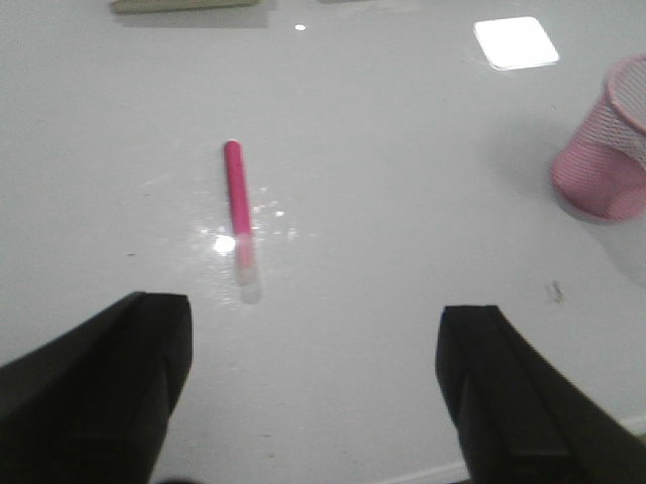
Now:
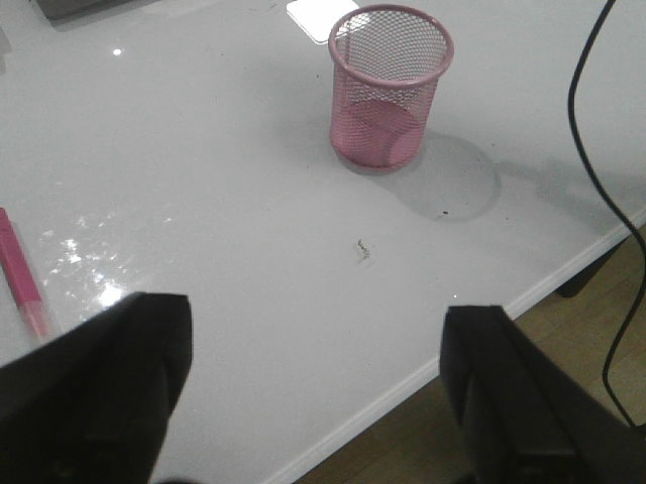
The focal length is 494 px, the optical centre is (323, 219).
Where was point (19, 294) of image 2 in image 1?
[238, 224]
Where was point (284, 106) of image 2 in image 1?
[506, 125]
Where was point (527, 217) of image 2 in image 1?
out of view
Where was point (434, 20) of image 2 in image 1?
out of view
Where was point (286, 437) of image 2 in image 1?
[440, 443]
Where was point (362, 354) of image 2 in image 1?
hidden
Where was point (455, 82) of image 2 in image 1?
out of view
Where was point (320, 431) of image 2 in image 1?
hidden
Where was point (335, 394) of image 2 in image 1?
hidden
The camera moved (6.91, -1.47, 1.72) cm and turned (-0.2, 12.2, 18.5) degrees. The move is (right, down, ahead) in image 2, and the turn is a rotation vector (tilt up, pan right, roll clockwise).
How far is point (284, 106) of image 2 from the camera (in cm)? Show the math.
Match in image 1: (506, 125)
Lens distortion: small
With the camera's turn undone = (506, 125) rotated by (0.2, -12.2, -18.5) degrees = (358, 93)
Parallax in x = 358 - 284 = 74 px
Pixels from centre = 358 - 323 = 35 px
Depth = (focal length · move right - pixels from centre · move ahead) / parallax = (494 · 6.91 - 35 · 1.72) / 74 = (3413.54 - 60.2) / 74 = 3353.34 / 74 = 45.3 cm
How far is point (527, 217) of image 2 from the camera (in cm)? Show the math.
Match in image 1: out of view, so can't triangulate
Estimated depth ≈ 39.3 cm
